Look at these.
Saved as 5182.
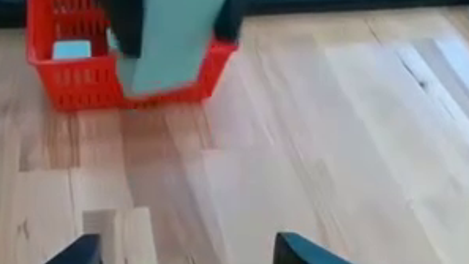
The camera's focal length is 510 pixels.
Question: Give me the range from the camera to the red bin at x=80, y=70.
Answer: around 361 millimetres

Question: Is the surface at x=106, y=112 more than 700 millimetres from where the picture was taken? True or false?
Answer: false

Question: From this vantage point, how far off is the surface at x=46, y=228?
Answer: around 312 millimetres

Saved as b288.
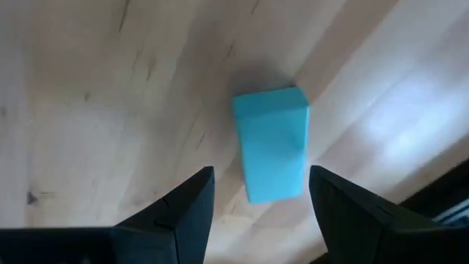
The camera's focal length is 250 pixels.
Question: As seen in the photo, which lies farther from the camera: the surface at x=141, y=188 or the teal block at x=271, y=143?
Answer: the surface at x=141, y=188

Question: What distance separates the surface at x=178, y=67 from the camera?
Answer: around 96 millimetres

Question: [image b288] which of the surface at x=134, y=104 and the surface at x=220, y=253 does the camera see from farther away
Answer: the surface at x=220, y=253

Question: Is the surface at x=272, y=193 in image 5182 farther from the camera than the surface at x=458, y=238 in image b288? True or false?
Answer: true

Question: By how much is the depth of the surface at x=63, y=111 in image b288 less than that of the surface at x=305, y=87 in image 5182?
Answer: 352 millimetres

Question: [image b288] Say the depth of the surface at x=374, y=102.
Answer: around 119 millimetres

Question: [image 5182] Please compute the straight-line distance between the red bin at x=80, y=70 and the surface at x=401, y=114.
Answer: around 259 millimetres

